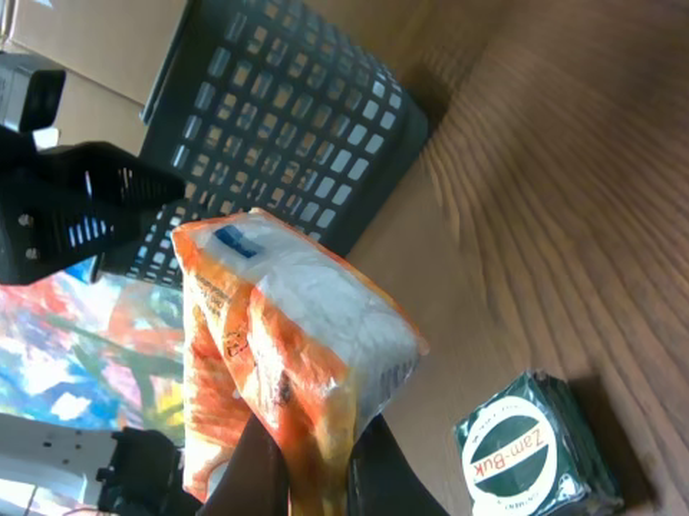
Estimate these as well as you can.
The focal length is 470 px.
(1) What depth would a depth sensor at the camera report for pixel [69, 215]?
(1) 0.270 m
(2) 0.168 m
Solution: 1
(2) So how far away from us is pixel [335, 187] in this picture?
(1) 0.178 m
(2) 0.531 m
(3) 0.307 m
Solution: 2
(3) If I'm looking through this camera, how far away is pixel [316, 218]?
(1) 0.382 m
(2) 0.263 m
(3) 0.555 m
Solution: 3
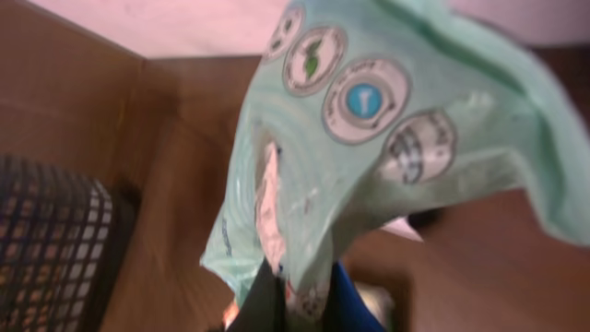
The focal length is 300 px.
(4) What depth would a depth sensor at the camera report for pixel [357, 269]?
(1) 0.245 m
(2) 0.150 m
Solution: 1
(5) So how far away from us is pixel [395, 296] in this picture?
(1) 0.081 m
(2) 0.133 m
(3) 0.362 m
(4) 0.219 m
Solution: 4
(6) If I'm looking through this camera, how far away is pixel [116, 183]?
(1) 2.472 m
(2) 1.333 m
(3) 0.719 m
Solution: 3
